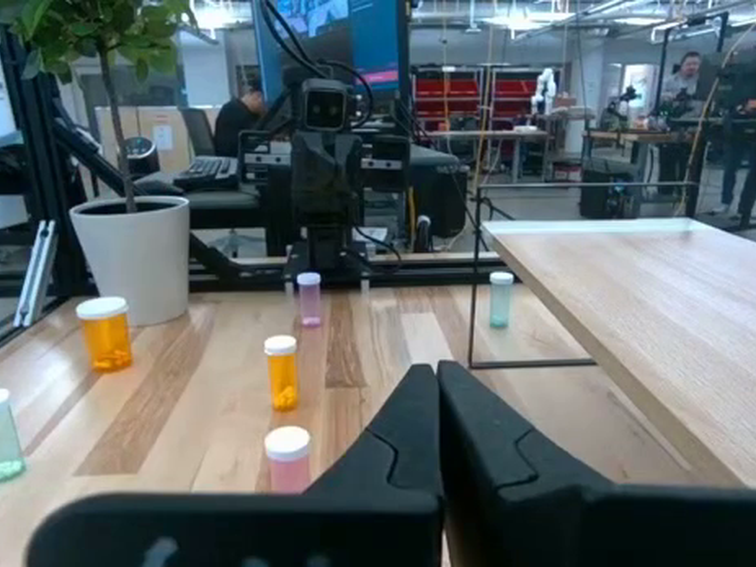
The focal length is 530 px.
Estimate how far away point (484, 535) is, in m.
0.068
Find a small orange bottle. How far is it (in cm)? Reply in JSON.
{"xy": [102, 311], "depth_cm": 50.8}
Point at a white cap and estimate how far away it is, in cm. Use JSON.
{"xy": [286, 441], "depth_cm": 30.9}
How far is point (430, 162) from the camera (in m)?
1.175
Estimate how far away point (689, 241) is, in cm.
40.7
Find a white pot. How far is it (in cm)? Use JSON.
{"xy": [134, 244], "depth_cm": 59.4}
